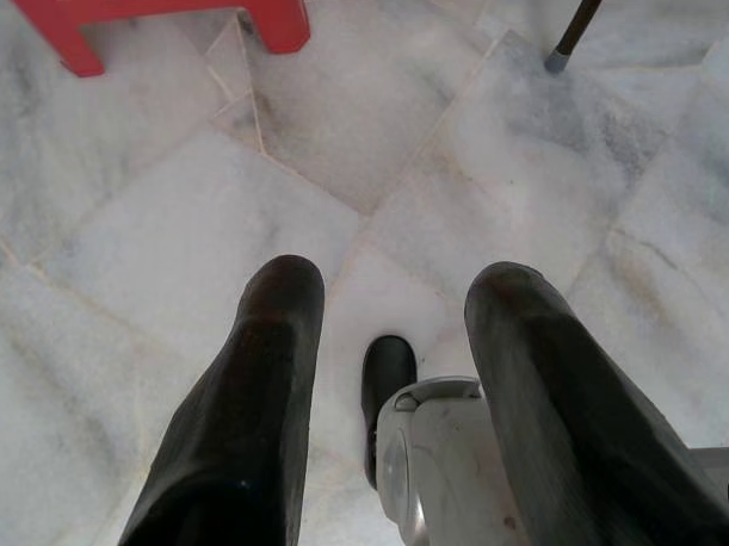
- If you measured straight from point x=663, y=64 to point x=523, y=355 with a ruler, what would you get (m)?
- 0.783 m
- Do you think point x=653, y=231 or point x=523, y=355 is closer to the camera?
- point x=523, y=355
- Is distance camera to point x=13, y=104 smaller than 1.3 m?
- yep
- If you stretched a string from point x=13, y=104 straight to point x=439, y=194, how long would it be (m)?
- 0.597 m
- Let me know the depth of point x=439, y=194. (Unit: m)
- 0.657 m
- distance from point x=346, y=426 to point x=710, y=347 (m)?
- 0.493 m
